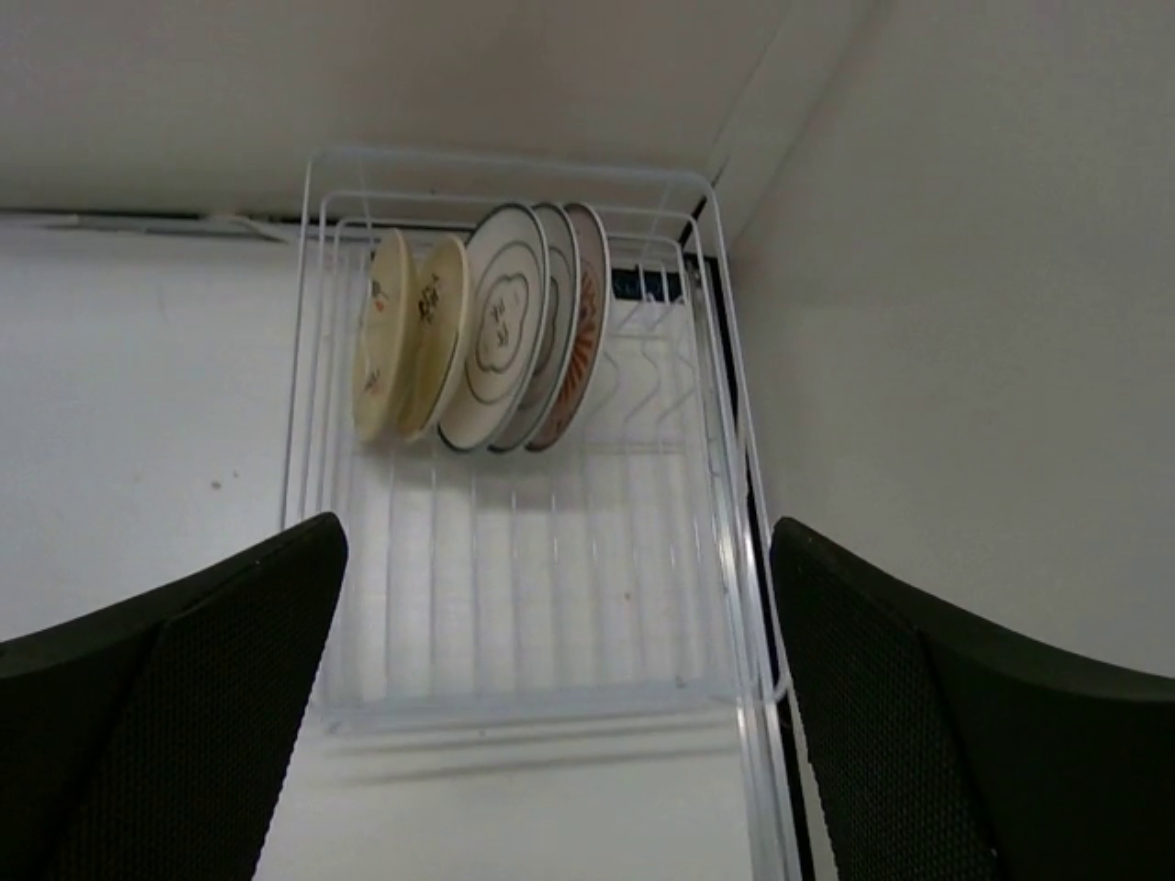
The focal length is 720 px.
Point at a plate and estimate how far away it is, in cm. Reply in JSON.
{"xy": [507, 246], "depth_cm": 51.9}
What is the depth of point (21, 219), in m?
0.581
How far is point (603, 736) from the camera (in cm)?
52.1
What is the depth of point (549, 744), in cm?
51.3
